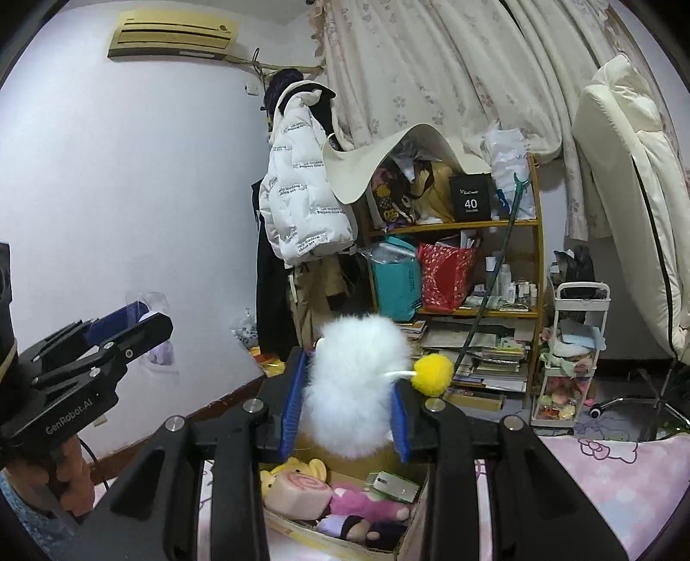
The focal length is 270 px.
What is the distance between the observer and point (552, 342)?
2.032 feet

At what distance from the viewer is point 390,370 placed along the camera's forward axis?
0.10m

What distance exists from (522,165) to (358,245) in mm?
705

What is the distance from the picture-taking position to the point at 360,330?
0.344ft

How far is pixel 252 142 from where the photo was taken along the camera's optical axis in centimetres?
127.8

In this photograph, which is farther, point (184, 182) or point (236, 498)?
point (184, 182)

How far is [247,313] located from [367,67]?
1.42 meters

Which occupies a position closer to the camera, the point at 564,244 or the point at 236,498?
the point at 236,498

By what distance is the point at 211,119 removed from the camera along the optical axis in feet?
3.53

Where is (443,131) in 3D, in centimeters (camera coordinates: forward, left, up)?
(103.9, -47.0, 72.8)

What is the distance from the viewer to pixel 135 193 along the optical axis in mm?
840

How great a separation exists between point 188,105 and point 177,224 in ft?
2.15

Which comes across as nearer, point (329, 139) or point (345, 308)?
point (329, 139)

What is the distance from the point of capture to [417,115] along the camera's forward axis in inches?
41.34

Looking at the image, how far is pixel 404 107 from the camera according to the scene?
1.05 metres

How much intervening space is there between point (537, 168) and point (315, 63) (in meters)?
1.41

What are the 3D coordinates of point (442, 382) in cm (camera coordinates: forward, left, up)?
(8.8, -3.6, -3.5)
